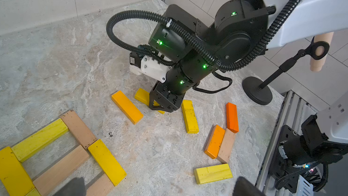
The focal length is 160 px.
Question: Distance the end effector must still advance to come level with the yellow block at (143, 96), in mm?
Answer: approximately 305 millimeters

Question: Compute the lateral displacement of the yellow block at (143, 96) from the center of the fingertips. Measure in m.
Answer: 0.041 meters left

